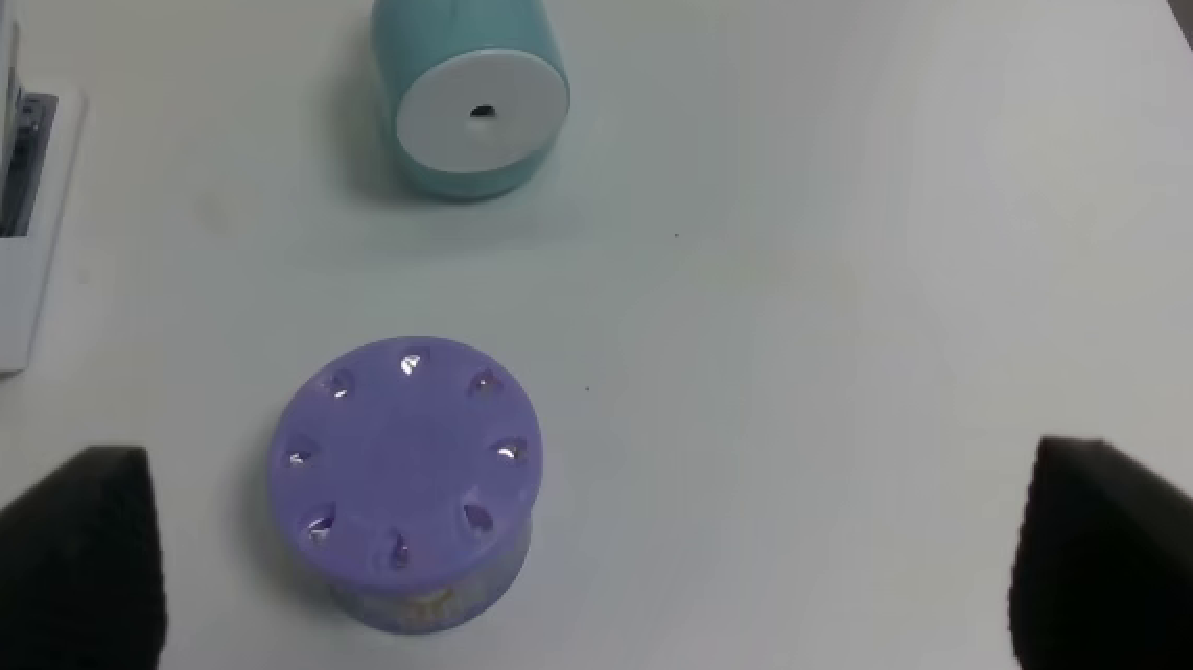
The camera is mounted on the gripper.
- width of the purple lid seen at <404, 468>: 74 millimeters
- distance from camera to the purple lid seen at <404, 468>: 344 millimeters
